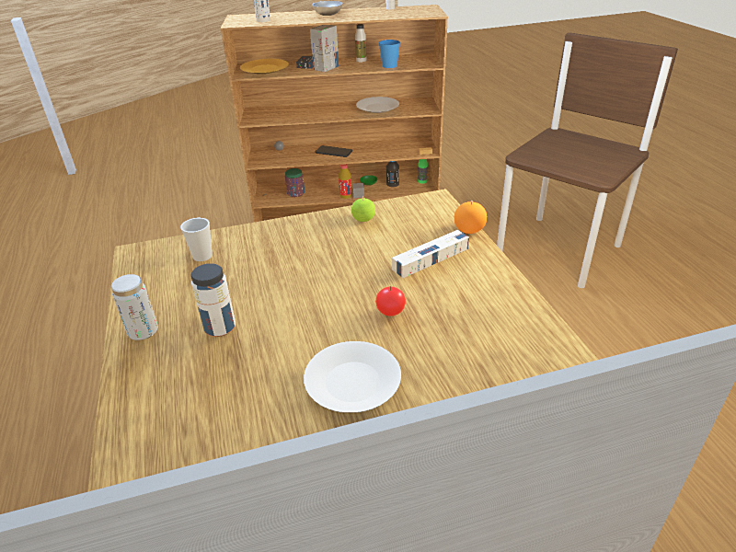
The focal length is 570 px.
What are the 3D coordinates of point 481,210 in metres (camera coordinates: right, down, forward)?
(0.277, -0.161, 1.395)

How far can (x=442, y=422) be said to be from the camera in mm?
644

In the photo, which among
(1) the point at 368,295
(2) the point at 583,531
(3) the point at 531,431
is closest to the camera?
(3) the point at 531,431

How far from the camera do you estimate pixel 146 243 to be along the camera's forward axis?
1445mm

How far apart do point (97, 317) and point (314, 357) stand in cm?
154.6

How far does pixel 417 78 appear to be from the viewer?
248.6cm

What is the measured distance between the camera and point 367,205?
1.460 m

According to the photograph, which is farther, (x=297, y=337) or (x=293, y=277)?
(x=293, y=277)

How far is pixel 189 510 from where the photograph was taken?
1.974ft

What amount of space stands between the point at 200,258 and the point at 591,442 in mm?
959

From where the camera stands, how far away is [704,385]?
76.5 centimetres

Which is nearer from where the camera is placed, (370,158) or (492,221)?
(370,158)

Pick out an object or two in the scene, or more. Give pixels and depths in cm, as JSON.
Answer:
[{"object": "jar", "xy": [134, 306], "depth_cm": 109.6}, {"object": "cup", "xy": [198, 238], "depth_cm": 132.6}, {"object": "plate", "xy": [352, 376], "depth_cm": 104.5}]

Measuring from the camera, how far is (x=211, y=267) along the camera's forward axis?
1099 millimetres

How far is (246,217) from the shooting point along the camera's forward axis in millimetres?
2867

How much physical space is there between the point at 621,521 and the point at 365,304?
0.612m

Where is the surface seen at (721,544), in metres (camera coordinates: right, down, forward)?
(0.900, 0.682, 1.453)

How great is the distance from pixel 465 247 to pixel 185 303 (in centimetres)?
65.4
